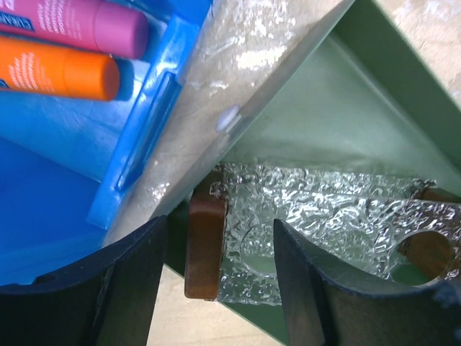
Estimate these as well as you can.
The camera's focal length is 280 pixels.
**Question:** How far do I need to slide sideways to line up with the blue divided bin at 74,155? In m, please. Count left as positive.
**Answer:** 0.11

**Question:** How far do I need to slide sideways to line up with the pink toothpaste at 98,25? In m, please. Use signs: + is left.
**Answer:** 0.07

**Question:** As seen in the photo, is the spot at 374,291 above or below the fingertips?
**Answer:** below

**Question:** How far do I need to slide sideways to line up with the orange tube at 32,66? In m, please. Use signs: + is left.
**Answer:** 0.11

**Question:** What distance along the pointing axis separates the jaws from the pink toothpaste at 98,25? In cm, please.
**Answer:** 9

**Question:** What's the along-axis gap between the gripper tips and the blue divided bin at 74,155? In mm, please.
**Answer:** 71

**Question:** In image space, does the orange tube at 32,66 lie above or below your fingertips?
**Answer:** above

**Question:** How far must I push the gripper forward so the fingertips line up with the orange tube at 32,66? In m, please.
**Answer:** 0.08

